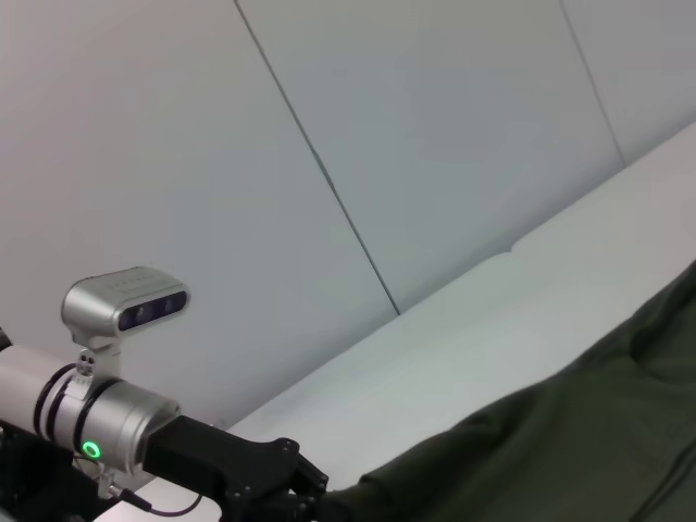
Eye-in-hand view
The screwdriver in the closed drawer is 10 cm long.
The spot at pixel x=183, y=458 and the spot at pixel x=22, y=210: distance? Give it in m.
About 0.398 meters.
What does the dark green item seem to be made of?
Fabric
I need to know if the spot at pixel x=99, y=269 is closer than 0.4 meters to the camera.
No.
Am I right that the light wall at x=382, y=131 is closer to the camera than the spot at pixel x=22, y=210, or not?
No.
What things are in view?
Robot arm, camera, dark green cloth, white surface, wall
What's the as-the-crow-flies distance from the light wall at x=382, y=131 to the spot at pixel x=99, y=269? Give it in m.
About 0.366 meters.
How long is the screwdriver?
10 cm
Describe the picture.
A tilted view shows a robot arm with a silver camera mounted on it, its black gripper at a dark green cloth on a white surface, with a pale panelled wall behind.
